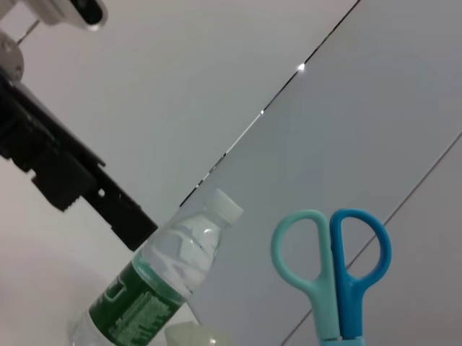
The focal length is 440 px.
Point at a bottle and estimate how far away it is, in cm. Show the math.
Location: (175, 259)
Edges: (134, 257), (185, 300)
Span in pixels = √((185 − 134)² + (300 − 257)²) = 67 px
Physical span ≈ 5.6 cm
Depth = focal length × physical span / span in pixels = 440 × 5.6 / 67 = 36.8 cm
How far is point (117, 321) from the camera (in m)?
0.351
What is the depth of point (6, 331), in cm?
31.8
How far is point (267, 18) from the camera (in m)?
0.817
